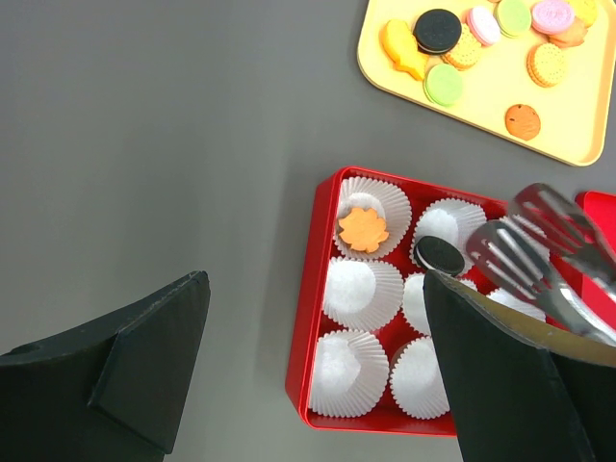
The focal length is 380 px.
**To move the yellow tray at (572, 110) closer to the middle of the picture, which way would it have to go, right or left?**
left

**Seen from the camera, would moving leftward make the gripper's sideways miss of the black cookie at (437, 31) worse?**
yes

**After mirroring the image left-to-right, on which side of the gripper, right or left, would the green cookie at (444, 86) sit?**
left

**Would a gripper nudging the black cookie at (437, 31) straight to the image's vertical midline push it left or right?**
left

